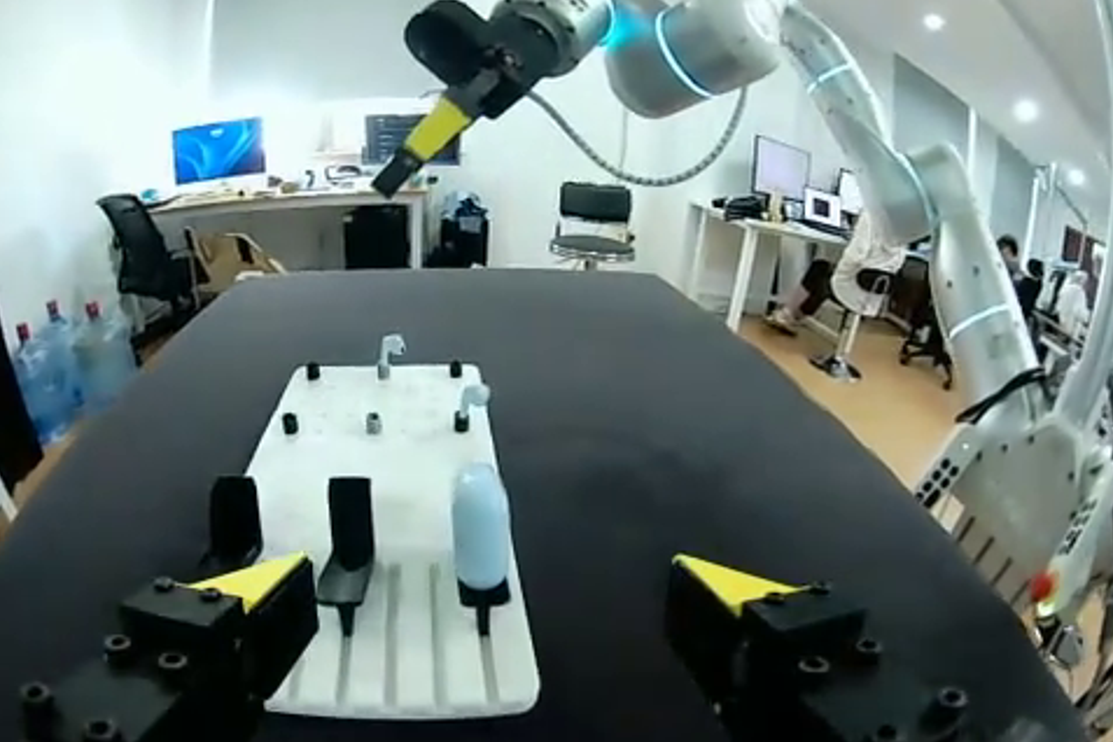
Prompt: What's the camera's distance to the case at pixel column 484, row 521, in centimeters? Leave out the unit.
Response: 18.3

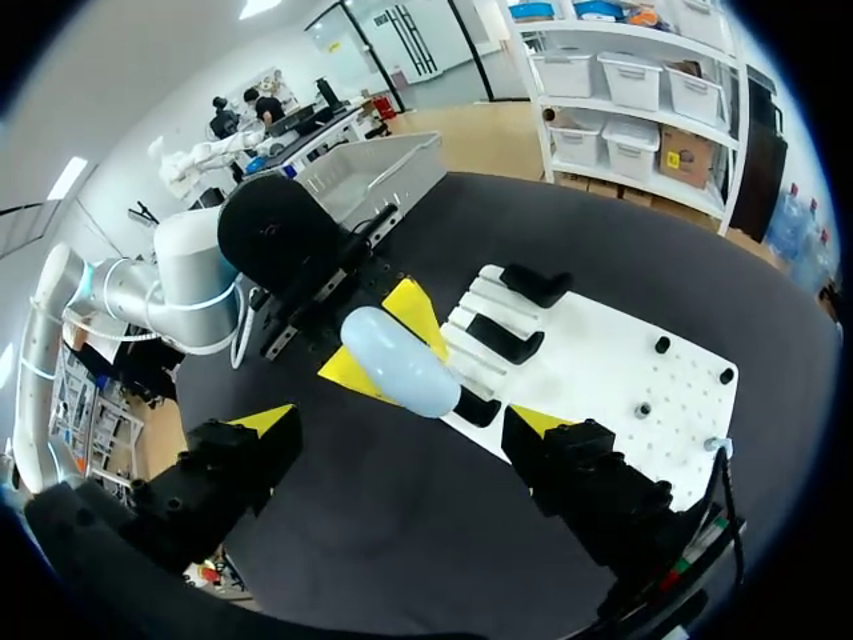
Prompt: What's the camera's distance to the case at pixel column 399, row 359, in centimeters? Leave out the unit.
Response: 9.9

